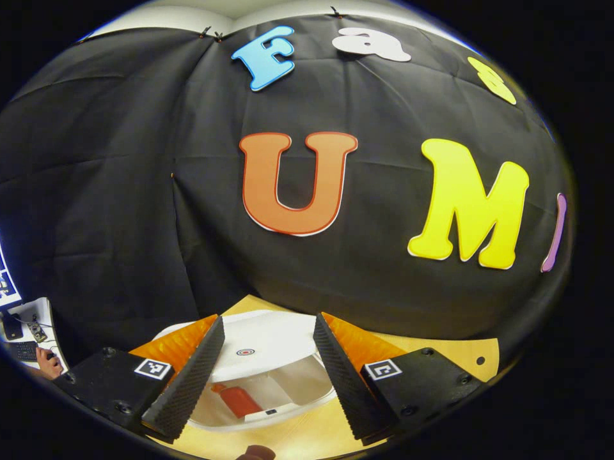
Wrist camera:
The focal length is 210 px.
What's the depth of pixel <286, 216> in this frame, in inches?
Approximately 20.0 in.
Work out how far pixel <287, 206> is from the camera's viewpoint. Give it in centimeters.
Approximately 50.2 cm.
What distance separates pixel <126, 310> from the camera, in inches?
Approximately 19.8 in.
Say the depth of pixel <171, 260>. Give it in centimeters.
Approximately 62.8 cm.
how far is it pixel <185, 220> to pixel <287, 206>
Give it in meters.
Approximately 0.389 m.
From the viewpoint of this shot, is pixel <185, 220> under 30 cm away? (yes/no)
No.
